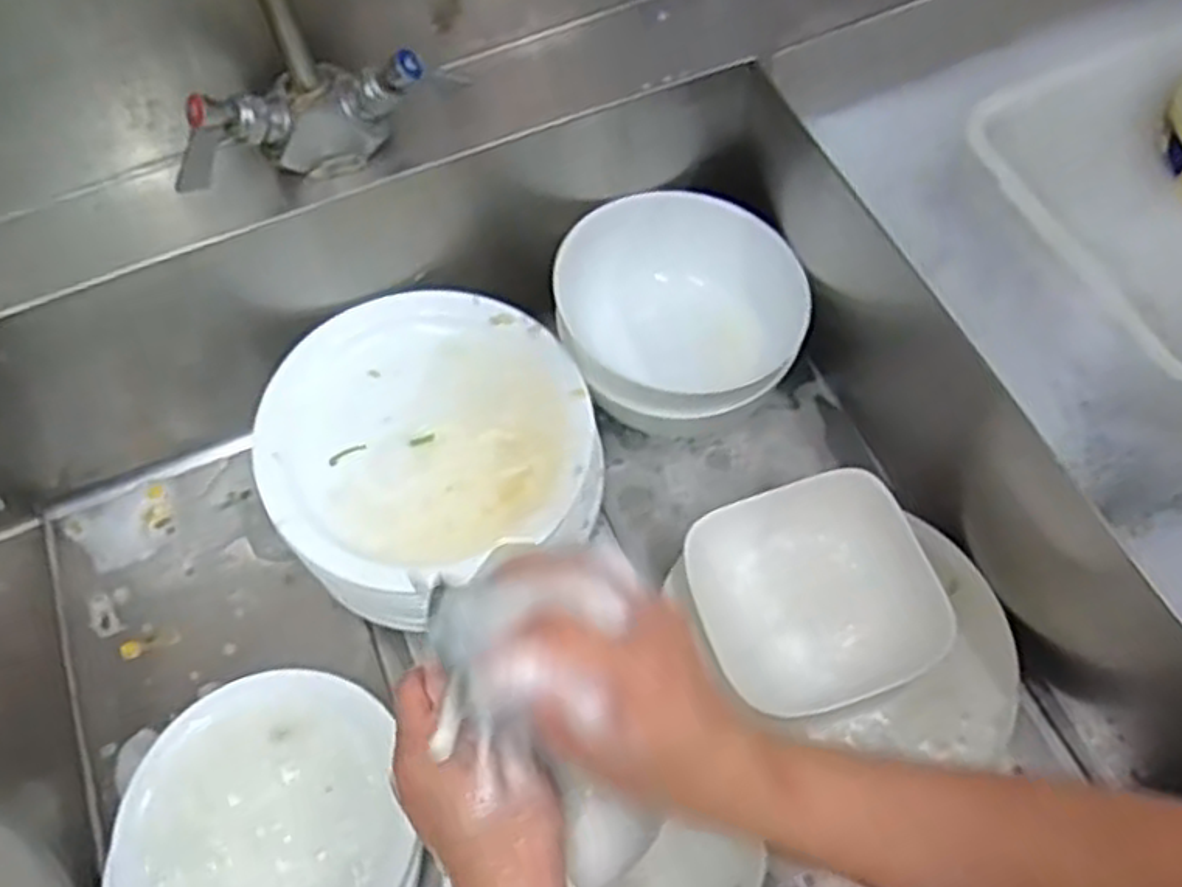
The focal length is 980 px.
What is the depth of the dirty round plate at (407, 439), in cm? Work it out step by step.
Endpoints: (276, 532), (578, 368)
True size ≈ 24.3 cm
Size in pixels = √((578 - 276)² + (532 - 368)²) = 344 px
Depth = focal length · true size / size in pixels = 980 · 24.3 / 344 = 69.2 cm
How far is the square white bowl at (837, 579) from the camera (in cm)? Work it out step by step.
Endpoints: (705, 638), (925, 555)
True size ≈ 15.4 cm
Size in pixels = √((925 - 705)² + (638 - 555)²) = 235 px
Depth = focal length · true size / size in pixels = 980 · 15.4 / 235 = 64.2 cm
